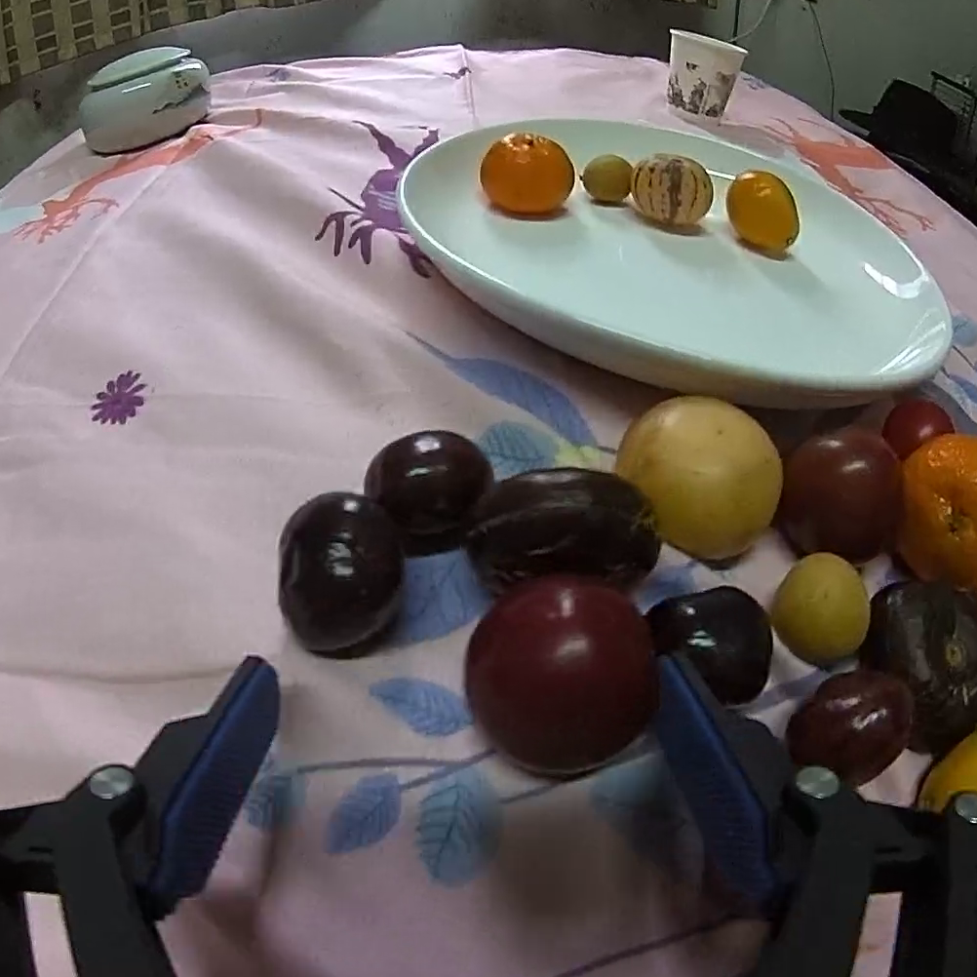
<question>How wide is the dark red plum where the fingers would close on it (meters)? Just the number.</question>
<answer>0.036</answer>
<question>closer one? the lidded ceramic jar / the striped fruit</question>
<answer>striped fruit</answer>
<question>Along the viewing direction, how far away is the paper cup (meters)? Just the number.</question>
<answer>0.386</answer>
